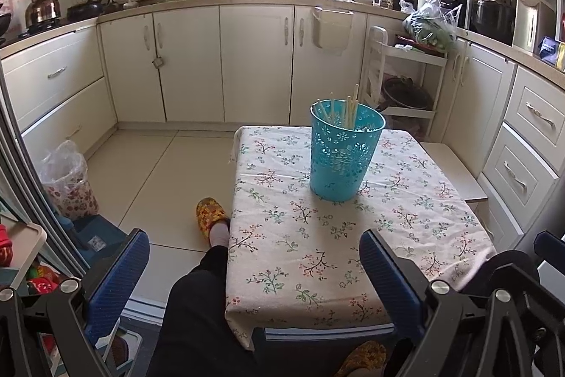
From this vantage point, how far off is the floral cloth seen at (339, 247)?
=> about 38.1 cm
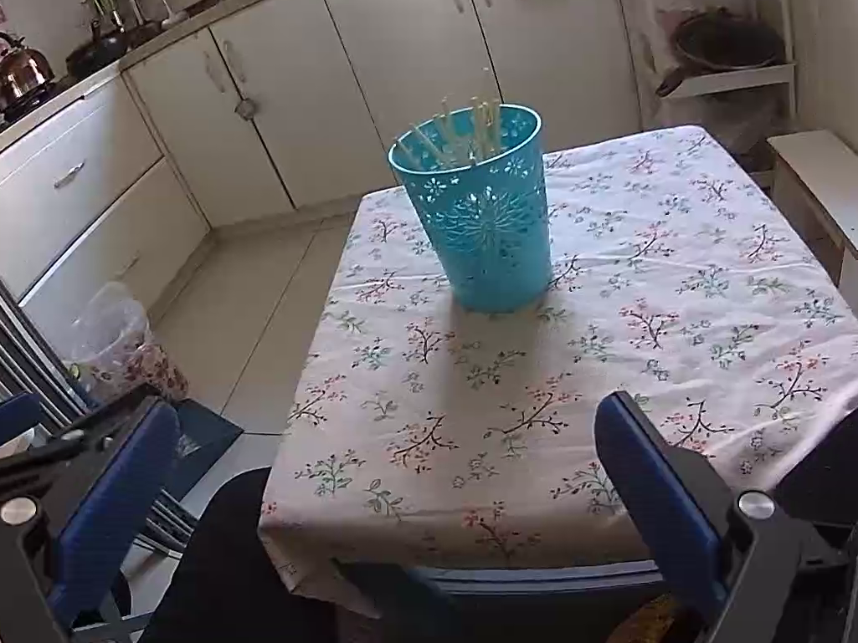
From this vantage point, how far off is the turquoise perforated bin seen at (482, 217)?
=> about 40.6 cm
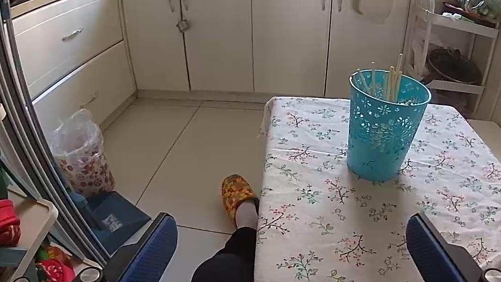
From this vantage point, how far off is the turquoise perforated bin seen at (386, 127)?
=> about 40.6 cm
